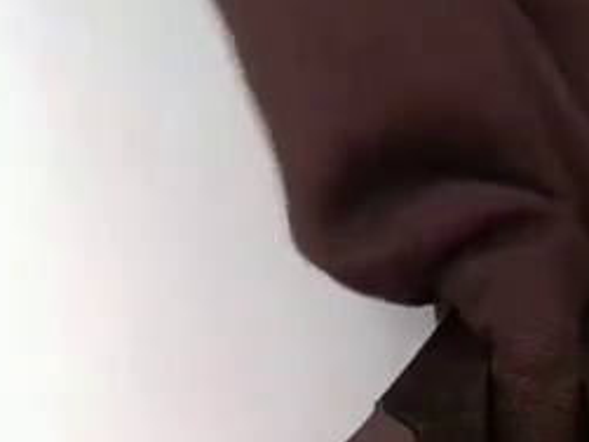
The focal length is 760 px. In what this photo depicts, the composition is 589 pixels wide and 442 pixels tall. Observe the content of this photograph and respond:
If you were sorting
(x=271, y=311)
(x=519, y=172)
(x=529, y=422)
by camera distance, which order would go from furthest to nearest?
1. (x=271, y=311)
2. (x=519, y=172)
3. (x=529, y=422)

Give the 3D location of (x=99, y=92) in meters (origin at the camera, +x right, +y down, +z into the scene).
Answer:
(-0.044, -0.029, 0.185)

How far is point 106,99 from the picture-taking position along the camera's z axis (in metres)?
0.184

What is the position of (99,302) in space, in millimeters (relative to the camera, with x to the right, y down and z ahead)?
(-42, 18, 180)

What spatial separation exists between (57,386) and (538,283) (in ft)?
0.415

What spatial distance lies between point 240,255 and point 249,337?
17 mm

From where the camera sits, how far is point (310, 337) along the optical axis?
15.8 cm

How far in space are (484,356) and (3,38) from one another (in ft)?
0.520

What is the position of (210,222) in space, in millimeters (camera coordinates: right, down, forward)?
(-17, 0, 169)

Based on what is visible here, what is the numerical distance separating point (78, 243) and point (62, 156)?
21 mm

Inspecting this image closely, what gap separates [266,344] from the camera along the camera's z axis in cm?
16.2

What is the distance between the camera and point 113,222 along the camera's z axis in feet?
0.590

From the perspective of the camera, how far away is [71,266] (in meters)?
0.185

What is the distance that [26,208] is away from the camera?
0.192 metres

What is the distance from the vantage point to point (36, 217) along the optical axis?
0.190m

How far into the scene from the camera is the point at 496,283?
95 millimetres

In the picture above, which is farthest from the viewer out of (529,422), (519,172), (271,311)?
(271,311)

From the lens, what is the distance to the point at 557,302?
92 mm

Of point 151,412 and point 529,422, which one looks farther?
point 151,412

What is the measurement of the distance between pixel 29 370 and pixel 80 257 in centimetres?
2.9

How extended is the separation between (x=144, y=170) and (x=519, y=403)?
4.55 inches

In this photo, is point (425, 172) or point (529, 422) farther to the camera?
point (425, 172)

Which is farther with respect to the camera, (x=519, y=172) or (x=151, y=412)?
(x=151, y=412)
